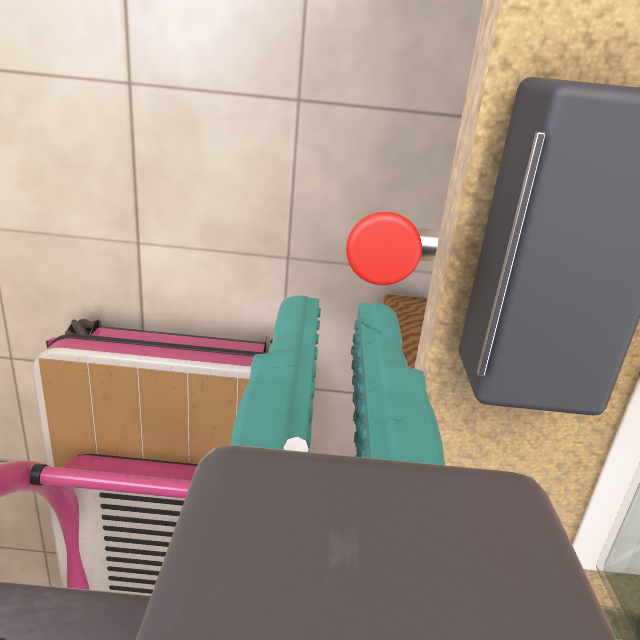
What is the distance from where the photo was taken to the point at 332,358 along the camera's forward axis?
1.216m

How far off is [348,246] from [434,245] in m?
0.043

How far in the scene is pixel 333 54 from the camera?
0.959 meters

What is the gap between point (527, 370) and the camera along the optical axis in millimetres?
285

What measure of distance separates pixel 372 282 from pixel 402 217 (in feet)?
0.112

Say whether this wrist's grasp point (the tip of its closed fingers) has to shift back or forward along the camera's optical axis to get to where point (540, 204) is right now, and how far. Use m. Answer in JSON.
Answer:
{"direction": "forward", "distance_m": 0.080}

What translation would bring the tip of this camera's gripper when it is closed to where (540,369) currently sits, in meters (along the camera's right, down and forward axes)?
(0.107, 0.024, 0.116)

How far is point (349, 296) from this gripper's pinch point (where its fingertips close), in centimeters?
98.5

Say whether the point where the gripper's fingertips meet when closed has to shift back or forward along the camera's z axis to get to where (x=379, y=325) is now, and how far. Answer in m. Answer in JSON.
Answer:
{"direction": "back", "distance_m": 0.019}

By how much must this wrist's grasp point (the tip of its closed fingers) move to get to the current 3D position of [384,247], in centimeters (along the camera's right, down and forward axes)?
(2.5, -3.6, 9.4)

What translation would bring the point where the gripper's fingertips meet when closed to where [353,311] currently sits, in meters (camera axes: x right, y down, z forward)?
(0.065, -0.019, 0.997)

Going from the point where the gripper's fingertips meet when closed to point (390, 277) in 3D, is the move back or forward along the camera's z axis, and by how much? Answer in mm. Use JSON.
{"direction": "forward", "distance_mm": 101}

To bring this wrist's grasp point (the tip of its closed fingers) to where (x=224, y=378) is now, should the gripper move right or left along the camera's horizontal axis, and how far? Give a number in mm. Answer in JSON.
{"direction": "left", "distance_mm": 180}

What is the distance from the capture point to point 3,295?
118.7 cm

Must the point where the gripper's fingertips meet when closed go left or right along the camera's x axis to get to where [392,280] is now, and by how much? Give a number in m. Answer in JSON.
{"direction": "right", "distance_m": 0.030}

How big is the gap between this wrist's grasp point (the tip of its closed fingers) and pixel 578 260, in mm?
149

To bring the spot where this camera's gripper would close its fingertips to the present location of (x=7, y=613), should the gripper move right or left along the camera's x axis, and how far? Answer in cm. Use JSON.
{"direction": "left", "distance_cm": 3.6}

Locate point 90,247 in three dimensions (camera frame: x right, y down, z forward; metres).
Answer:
(-0.463, -0.146, 1.131)

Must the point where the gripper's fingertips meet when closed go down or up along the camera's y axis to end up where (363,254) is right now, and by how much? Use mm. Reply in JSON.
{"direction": "up", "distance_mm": 32}

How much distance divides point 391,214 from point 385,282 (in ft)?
0.108
